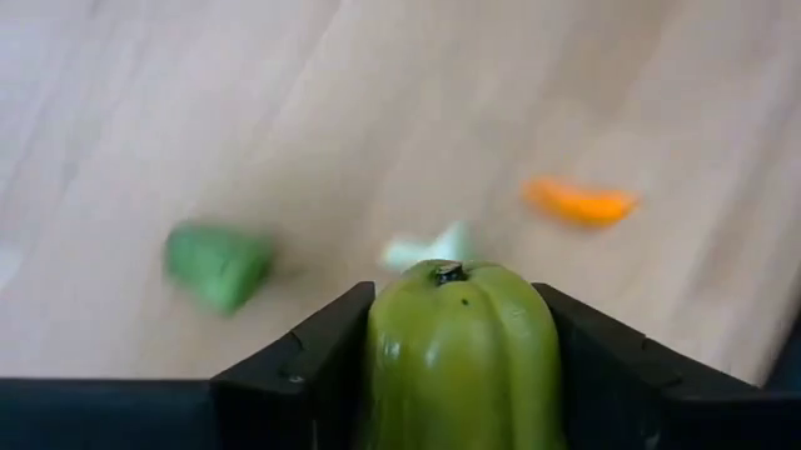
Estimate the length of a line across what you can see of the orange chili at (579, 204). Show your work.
Actual size ≈ 5.3 cm
Endpoints: (522, 195), (629, 213)
Size in the image = √((629 - 522)² + (213 - 195)²) = 109 px
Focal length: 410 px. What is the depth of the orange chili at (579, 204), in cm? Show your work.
Distance from the camera = focal length × actual size / size in the image = 410 × 5.3 / 109 = 19.9 cm
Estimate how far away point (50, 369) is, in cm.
13.9
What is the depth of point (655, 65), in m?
0.208
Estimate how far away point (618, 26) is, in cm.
19.8
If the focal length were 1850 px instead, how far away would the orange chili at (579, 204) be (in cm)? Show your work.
Distance from the camera = focal length × actual size / size in the image = 1850 × 5.3 / 109 = 90.0 cm
